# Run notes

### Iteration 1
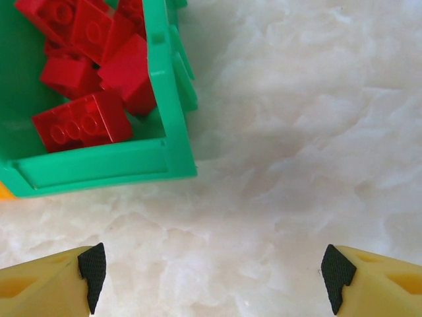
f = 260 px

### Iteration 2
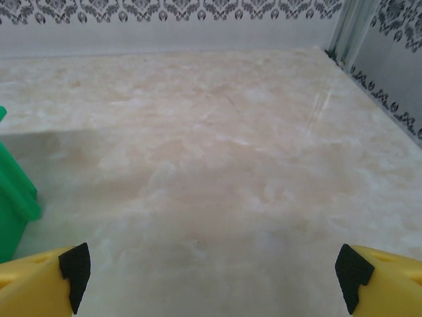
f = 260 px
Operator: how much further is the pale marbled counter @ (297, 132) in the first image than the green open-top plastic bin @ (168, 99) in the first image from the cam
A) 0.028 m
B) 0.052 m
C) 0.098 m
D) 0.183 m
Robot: B) 0.052 m
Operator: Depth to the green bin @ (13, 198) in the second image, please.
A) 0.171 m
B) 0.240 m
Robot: A) 0.171 m
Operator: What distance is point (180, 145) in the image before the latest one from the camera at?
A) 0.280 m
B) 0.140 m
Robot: B) 0.140 m
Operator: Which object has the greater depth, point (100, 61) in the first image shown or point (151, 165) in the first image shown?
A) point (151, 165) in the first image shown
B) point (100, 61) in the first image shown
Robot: B) point (100, 61) in the first image shown
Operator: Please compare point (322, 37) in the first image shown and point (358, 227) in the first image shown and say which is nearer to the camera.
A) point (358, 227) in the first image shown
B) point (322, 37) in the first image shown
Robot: A) point (358, 227) in the first image shown
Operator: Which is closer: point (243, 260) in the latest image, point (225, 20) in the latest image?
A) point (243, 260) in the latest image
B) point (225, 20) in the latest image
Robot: A) point (243, 260) in the latest image
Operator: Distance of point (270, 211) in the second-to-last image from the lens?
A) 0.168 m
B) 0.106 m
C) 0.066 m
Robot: A) 0.168 m
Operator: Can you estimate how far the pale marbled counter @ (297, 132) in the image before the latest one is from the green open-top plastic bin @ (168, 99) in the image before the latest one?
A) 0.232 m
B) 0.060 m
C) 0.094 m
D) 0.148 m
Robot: C) 0.094 m
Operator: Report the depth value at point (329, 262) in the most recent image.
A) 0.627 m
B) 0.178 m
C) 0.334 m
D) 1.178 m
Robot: B) 0.178 m
